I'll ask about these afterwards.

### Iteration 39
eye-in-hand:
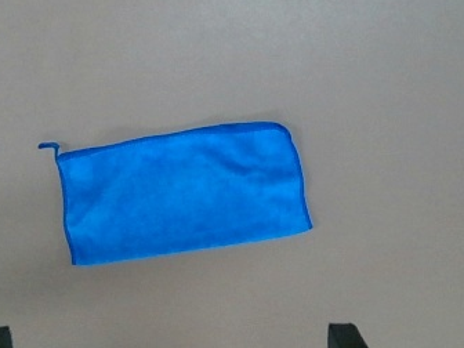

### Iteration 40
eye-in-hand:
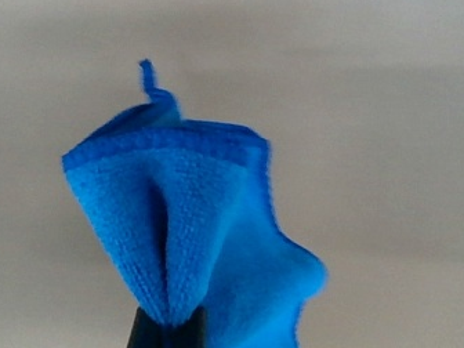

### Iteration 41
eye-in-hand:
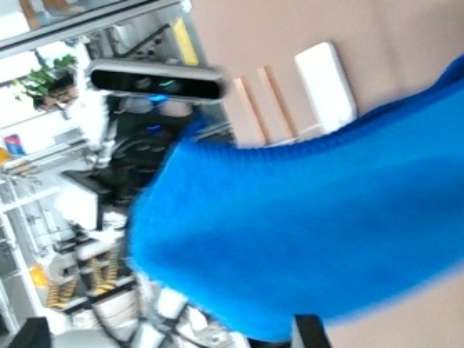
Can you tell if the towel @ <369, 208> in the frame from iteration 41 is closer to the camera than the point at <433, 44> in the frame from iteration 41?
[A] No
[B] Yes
[B]

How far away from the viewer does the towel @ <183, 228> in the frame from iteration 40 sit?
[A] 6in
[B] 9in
[A]

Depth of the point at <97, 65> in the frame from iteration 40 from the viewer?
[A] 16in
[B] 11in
[A]

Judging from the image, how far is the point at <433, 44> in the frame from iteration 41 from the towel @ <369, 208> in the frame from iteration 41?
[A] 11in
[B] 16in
[B]

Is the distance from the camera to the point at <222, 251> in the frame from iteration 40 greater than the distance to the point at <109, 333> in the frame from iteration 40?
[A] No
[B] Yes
[A]

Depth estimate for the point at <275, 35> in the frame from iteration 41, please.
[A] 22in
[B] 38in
[B]

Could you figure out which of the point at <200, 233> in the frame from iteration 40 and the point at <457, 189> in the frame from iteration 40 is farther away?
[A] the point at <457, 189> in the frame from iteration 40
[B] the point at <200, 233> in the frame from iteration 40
[A]

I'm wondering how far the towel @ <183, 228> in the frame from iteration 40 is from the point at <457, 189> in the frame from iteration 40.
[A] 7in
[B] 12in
[B]

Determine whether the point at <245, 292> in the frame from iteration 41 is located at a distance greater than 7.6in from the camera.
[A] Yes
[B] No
[A]

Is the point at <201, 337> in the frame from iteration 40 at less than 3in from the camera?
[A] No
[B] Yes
[A]

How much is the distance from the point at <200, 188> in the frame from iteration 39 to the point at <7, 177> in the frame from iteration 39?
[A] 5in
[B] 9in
[B]

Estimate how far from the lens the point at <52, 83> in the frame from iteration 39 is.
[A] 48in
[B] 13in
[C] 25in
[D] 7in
[C]

